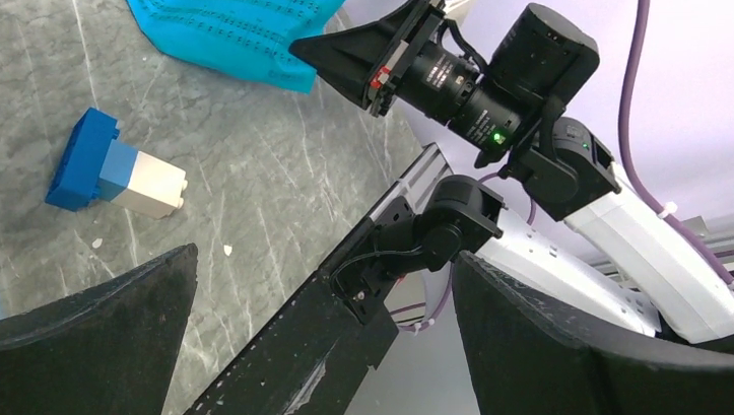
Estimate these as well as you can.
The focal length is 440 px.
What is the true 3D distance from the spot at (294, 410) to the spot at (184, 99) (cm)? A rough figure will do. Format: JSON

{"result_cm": 29}

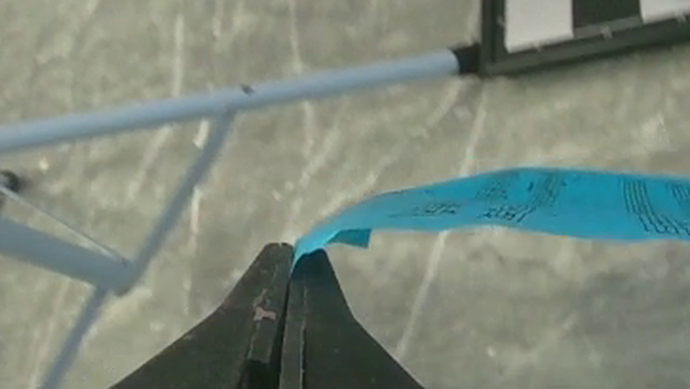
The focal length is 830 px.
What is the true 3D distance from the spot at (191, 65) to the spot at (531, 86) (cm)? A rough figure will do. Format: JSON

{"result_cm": 28}

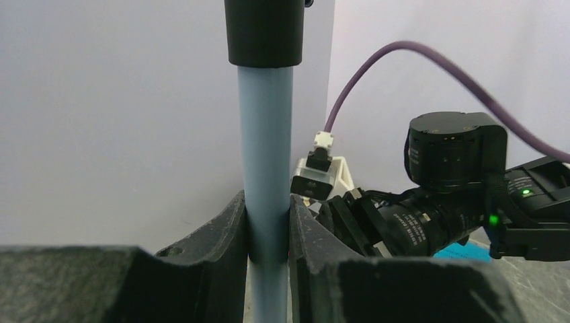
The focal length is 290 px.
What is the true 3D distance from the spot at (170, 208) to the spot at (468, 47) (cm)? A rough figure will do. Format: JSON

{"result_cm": 69}

